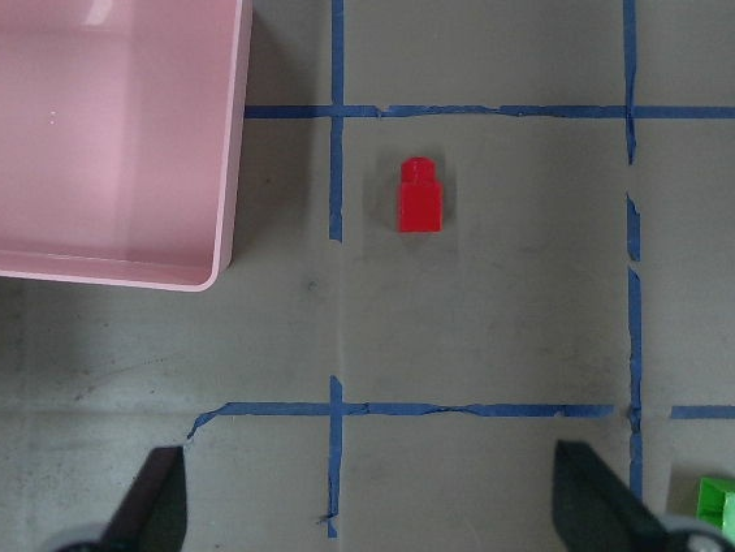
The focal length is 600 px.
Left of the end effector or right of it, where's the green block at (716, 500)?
Looks like right.
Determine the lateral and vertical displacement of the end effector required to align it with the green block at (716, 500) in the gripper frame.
You'd move 29.4 centimeters right and 17.3 centimeters down.
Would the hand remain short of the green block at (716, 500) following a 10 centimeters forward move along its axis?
yes
